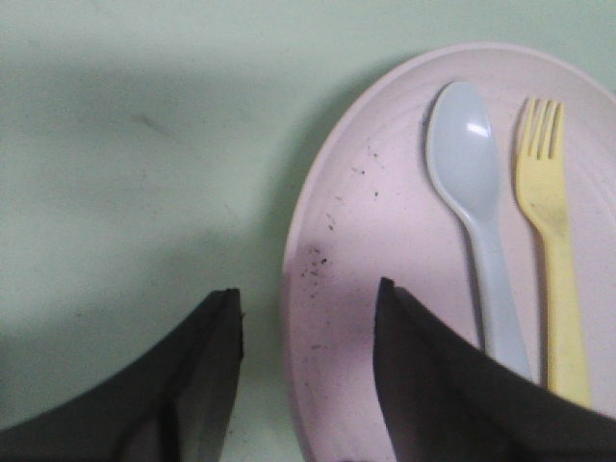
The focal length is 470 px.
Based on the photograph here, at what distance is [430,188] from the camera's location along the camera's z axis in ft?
0.597

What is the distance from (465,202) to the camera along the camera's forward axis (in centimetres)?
18.2

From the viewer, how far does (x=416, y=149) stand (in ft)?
0.593

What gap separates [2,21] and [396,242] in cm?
14.5

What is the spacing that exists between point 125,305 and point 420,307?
0.087 m

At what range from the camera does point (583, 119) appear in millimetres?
206

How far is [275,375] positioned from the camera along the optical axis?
15.4 cm

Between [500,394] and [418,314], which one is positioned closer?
[500,394]

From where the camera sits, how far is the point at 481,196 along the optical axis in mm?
185

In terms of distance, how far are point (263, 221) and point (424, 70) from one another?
0.080m

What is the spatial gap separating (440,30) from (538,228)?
0.094 m

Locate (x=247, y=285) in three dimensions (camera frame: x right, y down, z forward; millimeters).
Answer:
(-20, 25, 155)

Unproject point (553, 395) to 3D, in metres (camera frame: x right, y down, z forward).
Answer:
(0.037, 0.028, 0.071)

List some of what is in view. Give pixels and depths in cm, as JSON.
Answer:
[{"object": "fork", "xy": [551, 232], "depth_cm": 19.9}]

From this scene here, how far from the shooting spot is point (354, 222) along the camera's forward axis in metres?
0.168

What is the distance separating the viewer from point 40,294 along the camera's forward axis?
0.133 m

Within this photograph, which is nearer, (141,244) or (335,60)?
(141,244)

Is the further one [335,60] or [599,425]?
[335,60]
